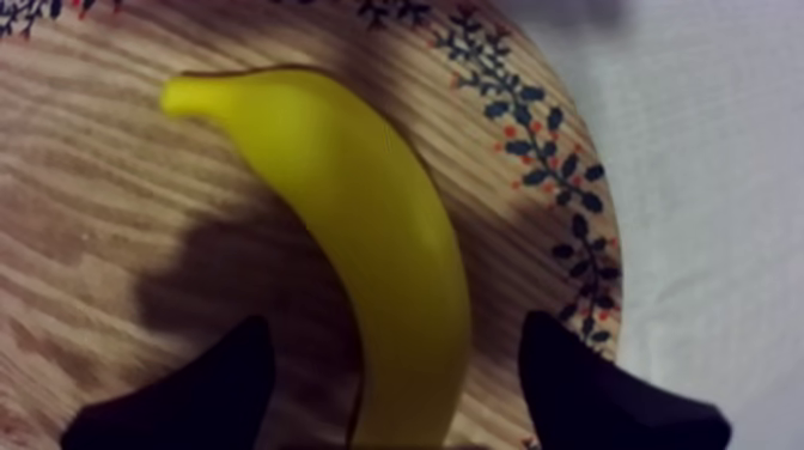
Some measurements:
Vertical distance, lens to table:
135 mm.
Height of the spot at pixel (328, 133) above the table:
24 mm.
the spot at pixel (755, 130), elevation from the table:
0 mm.
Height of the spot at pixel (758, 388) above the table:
0 mm.
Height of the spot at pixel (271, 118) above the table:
21 mm.
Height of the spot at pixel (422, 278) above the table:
29 mm.
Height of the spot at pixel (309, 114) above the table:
23 mm.
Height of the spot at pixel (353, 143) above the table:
24 mm.
